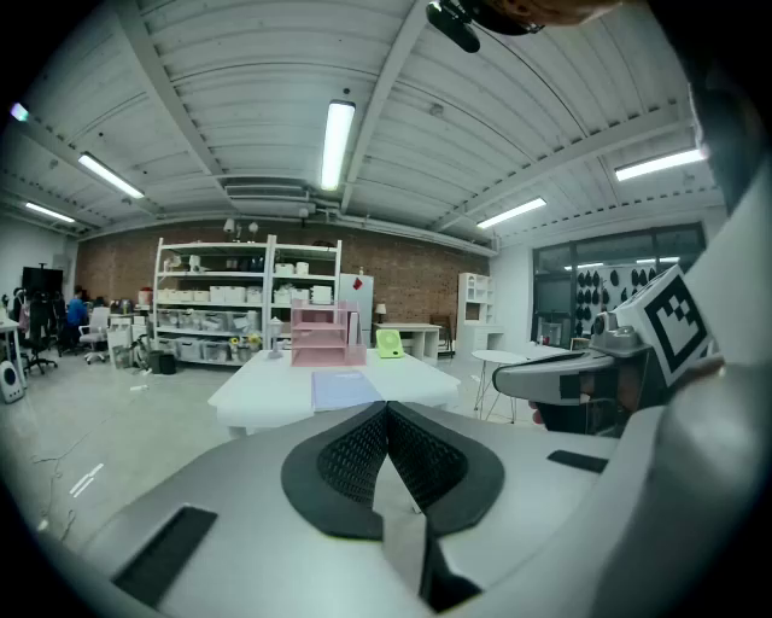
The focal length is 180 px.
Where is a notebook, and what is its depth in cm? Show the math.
Location: (344, 388)
Opposite edges: (311, 391), (378, 391)
Size in pixels = 378 - 311 = 67 px
True size ≈ 19.4 cm
Depth = focal length × true size / size in pixels = 180 × 19.4 / 67 = 52.1 cm
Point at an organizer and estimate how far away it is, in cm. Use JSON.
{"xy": [319, 336], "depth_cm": 75.9}
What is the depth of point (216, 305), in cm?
212.2
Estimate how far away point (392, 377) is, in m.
0.67
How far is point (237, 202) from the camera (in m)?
2.13
